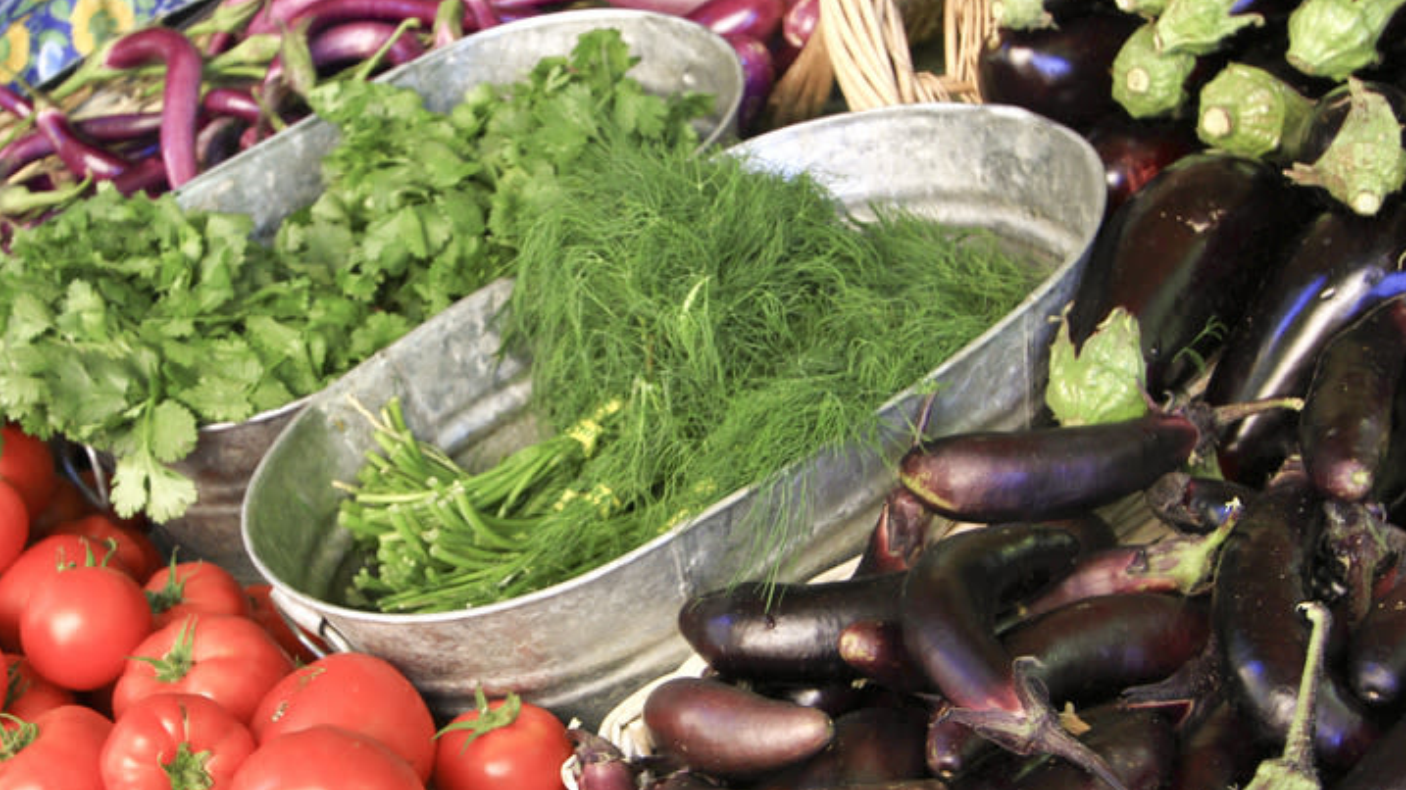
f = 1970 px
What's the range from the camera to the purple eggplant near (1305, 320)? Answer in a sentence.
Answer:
Judging by eye, the purple eggplant near (1305, 320) is 0.984 metres from the camera.
